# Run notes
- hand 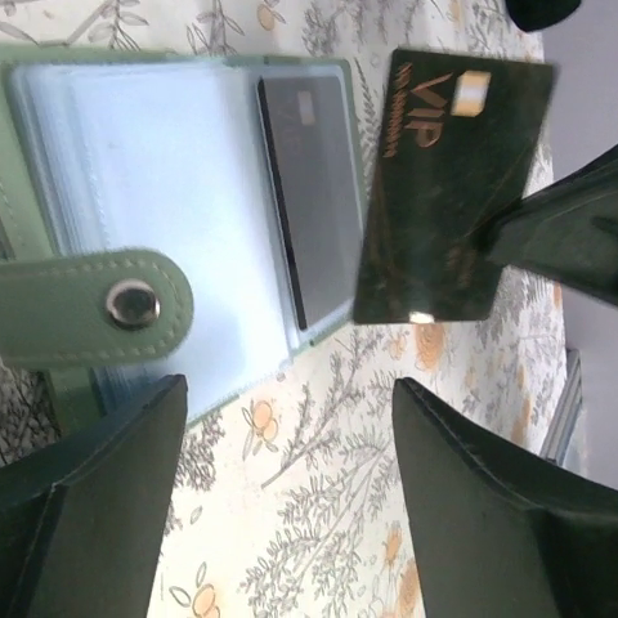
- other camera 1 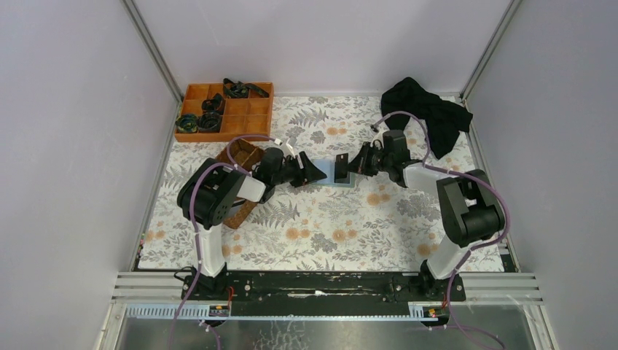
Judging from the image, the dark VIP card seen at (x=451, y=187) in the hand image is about 8.3 cm long.
